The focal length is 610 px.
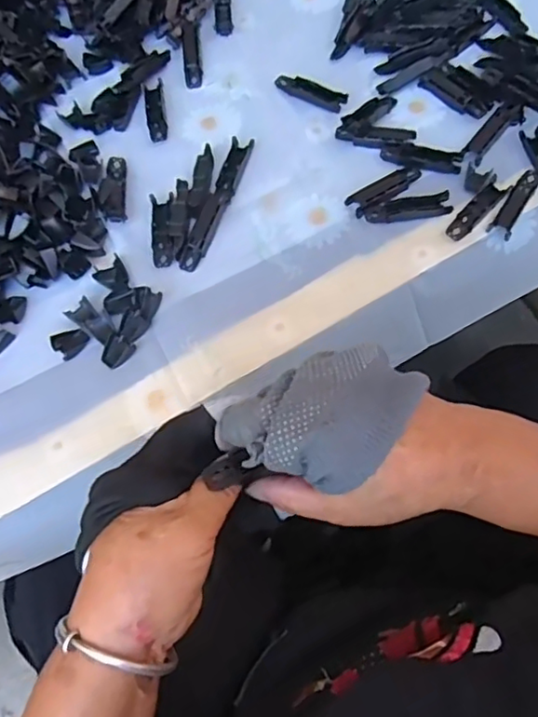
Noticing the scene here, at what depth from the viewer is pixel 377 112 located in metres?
0.492

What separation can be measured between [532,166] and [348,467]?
316mm

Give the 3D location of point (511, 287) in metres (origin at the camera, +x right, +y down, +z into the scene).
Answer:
(0.189, -0.055, 0.454)

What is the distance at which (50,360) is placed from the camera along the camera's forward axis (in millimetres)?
453

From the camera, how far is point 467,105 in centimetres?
48.8

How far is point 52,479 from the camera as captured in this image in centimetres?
41.9

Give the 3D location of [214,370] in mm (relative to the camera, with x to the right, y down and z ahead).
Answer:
(-36, 8, 430)

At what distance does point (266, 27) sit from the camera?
22.10 inches

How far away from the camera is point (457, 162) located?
47.1 centimetres

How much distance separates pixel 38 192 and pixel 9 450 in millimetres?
200

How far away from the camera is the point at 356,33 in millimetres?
532

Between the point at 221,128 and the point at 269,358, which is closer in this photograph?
the point at 269,358

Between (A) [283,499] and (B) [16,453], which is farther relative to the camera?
(B) [16,453]

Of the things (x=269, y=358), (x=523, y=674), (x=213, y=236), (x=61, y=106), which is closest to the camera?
(x=523, y=674)

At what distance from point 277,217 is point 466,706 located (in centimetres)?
35.8

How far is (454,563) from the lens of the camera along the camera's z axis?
0.461 m

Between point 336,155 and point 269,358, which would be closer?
point 269,358

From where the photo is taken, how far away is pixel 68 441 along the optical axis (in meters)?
0.427

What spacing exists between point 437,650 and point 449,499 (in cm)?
6.9

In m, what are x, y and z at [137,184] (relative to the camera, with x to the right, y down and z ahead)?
(-0.103, -0.139, 0.505)

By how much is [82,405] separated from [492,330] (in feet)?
2.370

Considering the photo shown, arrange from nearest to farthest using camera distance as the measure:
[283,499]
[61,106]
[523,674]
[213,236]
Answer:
[523,674]
[283,499]
[213,236]
[61,106]

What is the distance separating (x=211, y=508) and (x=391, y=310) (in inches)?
8.47
